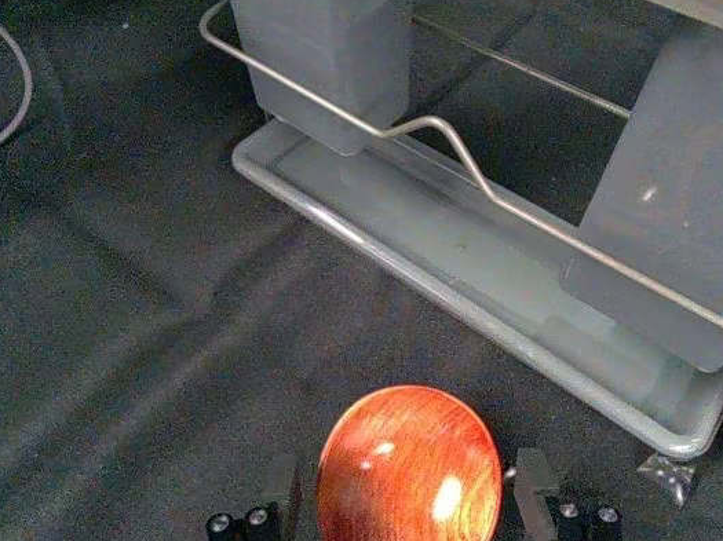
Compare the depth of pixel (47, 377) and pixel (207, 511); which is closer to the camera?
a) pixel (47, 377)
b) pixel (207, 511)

b) pixel (207, 511)

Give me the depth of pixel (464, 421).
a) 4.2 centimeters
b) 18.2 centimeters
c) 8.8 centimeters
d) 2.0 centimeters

b) 18.2 centimeters

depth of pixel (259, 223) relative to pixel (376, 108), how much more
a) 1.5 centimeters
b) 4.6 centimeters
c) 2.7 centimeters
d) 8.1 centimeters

b) 4.6 centimeters

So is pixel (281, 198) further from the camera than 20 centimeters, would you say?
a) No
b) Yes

b) Yes

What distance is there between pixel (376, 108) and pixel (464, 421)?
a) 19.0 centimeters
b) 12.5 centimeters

b) 12.5 centimeters

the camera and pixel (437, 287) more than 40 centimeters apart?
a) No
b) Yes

a) No

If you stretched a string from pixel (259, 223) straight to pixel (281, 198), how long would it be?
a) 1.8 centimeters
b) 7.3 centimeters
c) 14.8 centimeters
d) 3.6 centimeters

a) 1.8 centimeters

